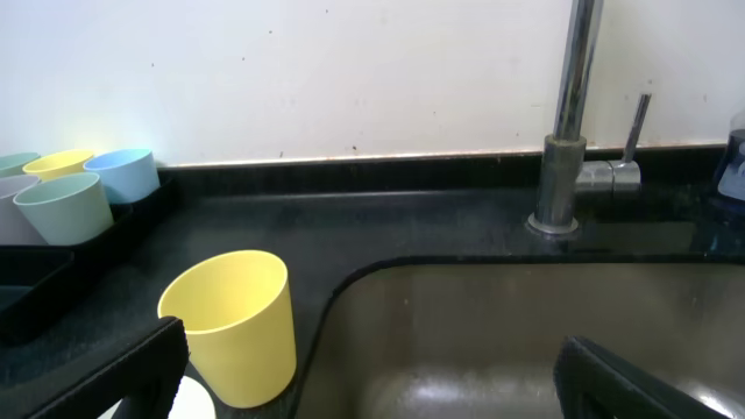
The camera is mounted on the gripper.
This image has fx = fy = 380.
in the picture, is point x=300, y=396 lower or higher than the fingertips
Lower

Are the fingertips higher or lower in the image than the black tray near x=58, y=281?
Lower

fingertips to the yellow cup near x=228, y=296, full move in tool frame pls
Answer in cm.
10.3 centimetres left / 10.3 centimetres down / 13.7 centimetres forward

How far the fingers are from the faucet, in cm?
34.3 centimetres

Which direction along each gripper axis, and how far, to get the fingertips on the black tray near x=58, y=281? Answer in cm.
28.6 centimetres left / 13.9 centimetres down / 19.7 centimetres forward

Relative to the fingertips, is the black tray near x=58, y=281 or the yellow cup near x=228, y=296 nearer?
The yellow cup

